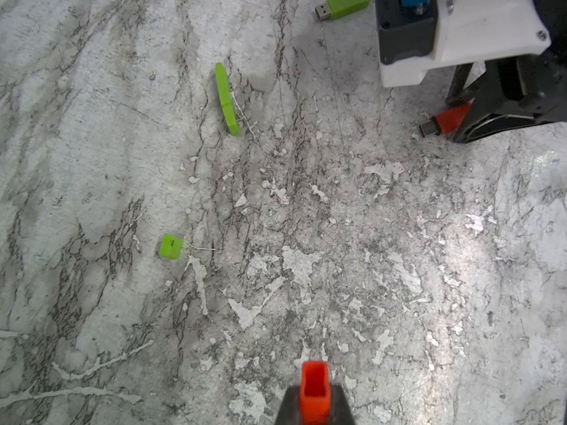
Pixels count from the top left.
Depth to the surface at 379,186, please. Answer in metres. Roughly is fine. Roughly 0.25 metres.
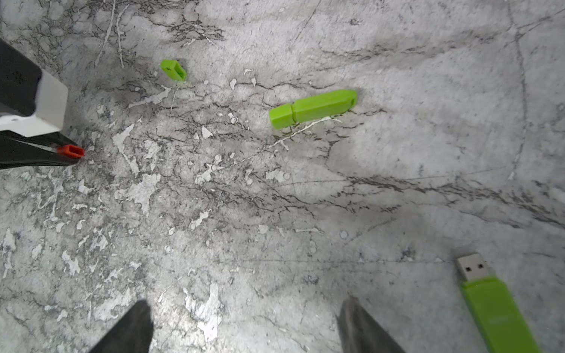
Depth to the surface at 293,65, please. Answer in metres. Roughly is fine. Roughly 0.22 metres.
